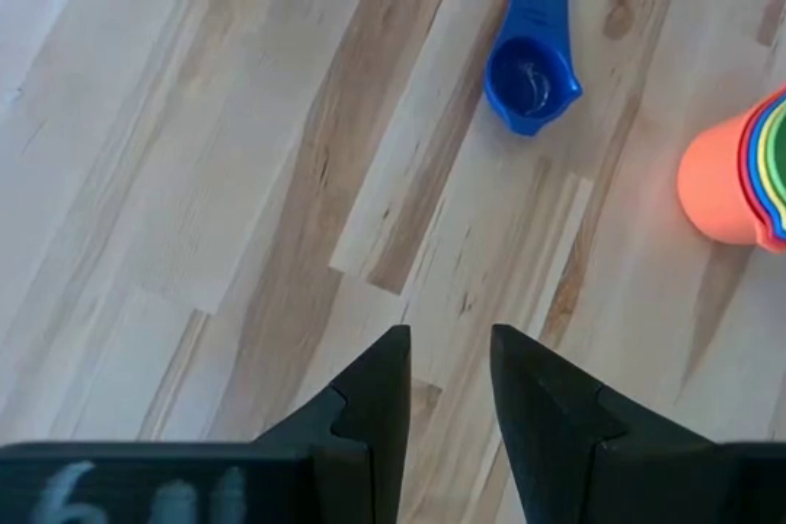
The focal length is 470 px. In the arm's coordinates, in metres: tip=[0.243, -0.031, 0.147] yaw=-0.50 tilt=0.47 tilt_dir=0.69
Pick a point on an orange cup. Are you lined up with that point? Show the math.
Orange cup: pixel (716, 205)
Spot straight below the gripper: (380, 325)
Offset right in the picture ~ 0.194 m
Offset up in the picture ~ 0.068 m
Picture right, in the arm's axes = (cos(yaw), sin(yaw)) = (cos(-0.50), sin(-0.50)) = (0.878, -0.479)
Picture up, in the arm's axes = (-sin(yaw), cos(yaw)) = (0.479, 0.878)
Move = offset right * picture right + offset up * picture up = 0.194 * (0.878, -0.479) + 0.068 * (0.479, 0.878) = (0.203, -0.033) m
Target = tip + move = (0.243, -0.031) + (0.203, -0.033) = (0.446, -0.064) m
Length of the move = sqrt(0.203**2 + (-0.033)**2) = 0.206 m
Lined up (within 0.02 m)? 0.206 >= 0.02, so no
